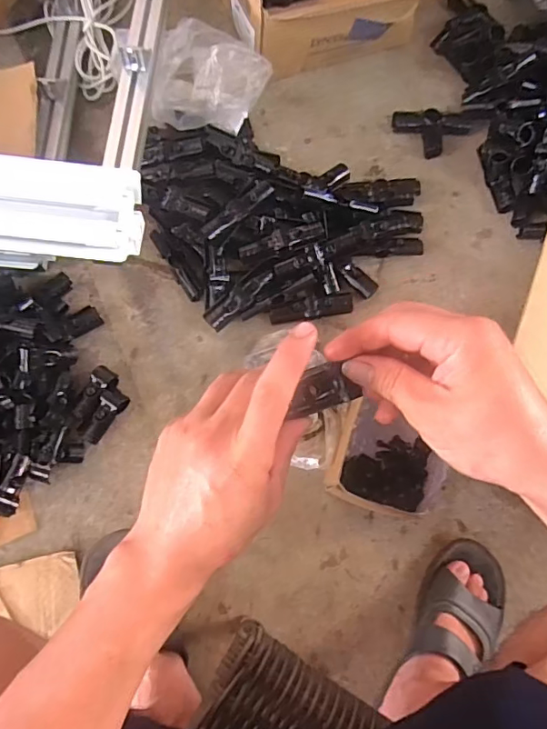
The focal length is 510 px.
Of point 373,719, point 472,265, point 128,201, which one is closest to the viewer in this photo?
point 373,719

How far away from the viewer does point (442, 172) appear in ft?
2.998

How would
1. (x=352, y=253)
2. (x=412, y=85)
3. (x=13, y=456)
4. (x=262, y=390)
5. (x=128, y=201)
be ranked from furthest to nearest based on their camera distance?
(x=412, y=85)
(x=352, y=253)
(x=13, y=456)
(x=128, y=201)
(x=262, y=390)

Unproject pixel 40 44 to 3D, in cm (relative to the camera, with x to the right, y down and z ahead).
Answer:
(-43.7, -59.8, 94.9)

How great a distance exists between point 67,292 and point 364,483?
53.9 centimetres

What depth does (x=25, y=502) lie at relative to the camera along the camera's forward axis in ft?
2.319

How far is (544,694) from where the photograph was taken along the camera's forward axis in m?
0.376

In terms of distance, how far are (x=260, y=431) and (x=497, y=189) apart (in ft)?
2.625

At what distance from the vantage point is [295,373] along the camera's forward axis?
11.27 inches

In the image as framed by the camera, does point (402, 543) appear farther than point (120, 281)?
No

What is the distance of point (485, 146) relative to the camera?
2.988ft

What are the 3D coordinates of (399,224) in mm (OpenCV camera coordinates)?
(209, -233, 841)

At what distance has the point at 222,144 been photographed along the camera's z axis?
86.8 cm

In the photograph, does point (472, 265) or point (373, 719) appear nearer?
point (373, 719)

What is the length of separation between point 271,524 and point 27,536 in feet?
1.114

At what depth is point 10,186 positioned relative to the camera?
0.655 metres

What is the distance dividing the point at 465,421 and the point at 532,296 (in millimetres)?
477

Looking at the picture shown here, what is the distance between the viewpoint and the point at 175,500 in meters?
0.307

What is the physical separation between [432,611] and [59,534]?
51.4 centimetres

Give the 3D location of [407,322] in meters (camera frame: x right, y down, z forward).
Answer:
(0.078, -0.025, 0.294)

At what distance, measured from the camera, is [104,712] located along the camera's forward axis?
0.929ft

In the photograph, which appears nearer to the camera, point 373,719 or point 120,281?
point 373,719

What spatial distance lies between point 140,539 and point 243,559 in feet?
1.399
